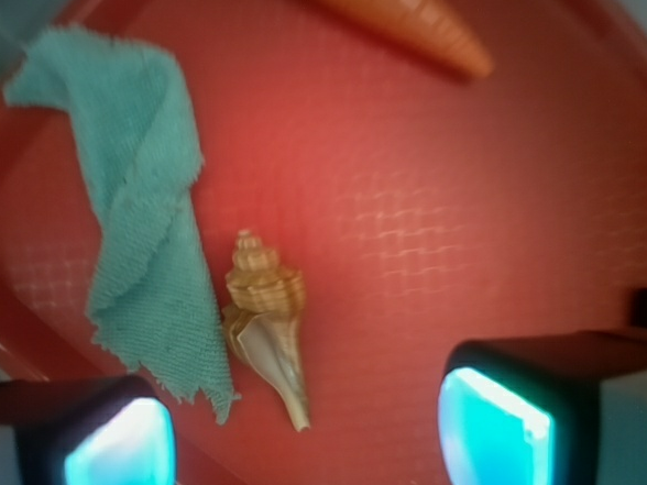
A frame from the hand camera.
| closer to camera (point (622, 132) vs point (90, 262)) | point (90, 262) |
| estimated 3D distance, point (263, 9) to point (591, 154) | 0.155 m |
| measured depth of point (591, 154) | 0.159 m |
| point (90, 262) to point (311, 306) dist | 0.091 m |
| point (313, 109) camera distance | 0.146 m |
